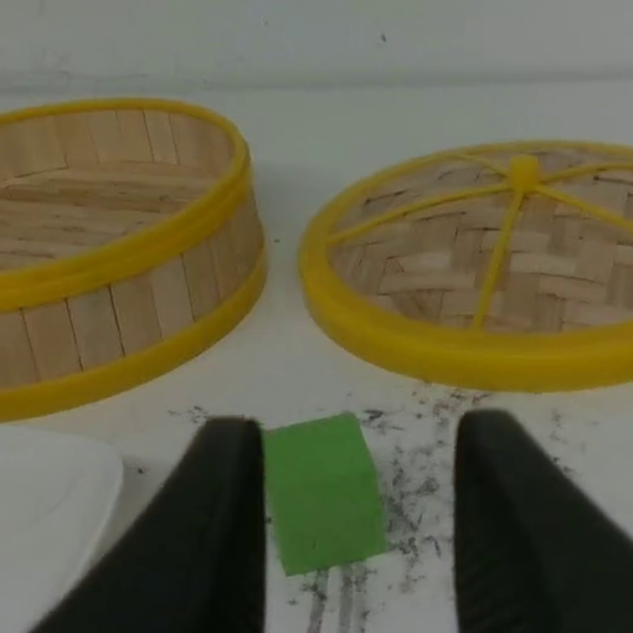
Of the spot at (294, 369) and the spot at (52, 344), the spot at (52, 344) is higher.
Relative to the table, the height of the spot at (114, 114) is 60 mm.
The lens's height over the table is 263 mm.
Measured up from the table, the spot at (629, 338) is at 17 mm.
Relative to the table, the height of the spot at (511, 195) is 39 mm.
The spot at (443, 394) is 0 mm above the table.
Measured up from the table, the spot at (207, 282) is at 31 mm.
